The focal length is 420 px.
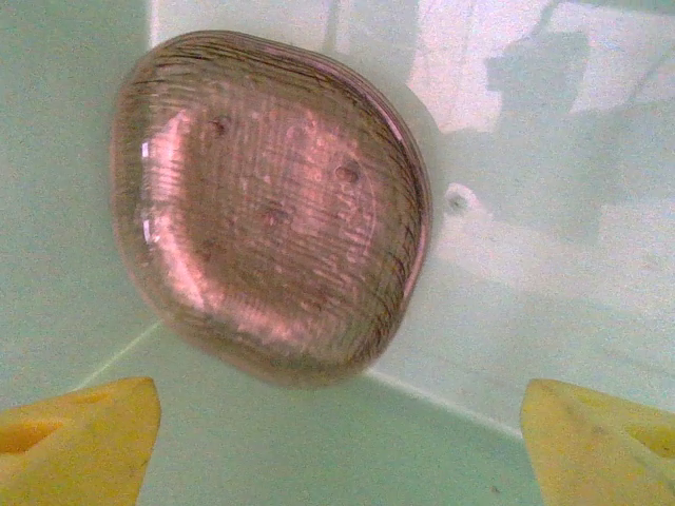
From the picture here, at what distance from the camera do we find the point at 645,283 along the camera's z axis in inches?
5.82

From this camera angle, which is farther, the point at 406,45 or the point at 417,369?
the point at 417,369

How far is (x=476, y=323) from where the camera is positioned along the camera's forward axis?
17.9 cm

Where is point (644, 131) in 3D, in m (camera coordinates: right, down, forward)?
(0.099, -0.039, 0.132)

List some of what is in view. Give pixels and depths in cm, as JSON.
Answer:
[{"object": "brownish plate", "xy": [269, 207], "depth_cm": 18.5}]

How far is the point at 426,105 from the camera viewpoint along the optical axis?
15.4 cm

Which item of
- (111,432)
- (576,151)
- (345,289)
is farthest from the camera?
(345,289)

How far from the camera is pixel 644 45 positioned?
4.89 inches

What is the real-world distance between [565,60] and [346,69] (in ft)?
0.235

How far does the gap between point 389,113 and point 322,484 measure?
0.470 feet

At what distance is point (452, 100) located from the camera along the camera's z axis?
0.491ft

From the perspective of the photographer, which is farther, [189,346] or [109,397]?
[189,346]

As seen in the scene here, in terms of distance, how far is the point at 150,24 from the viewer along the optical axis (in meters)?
0.182

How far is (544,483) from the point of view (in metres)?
0.087

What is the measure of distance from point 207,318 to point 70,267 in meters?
0.066

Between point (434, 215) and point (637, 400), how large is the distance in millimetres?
110

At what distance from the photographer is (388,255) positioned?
0.169 meters

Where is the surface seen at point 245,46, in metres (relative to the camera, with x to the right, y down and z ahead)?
(-0.032, -0.073, 0.146)
